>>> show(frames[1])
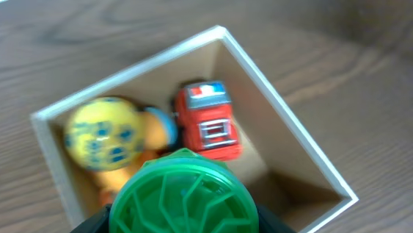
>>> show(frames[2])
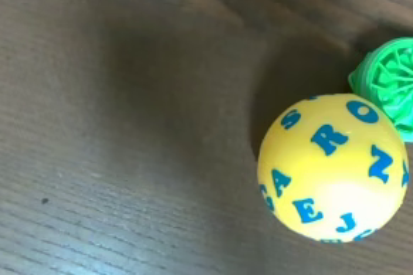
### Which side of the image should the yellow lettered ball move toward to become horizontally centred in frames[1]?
Right

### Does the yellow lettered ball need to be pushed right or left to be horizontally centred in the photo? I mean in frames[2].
Left

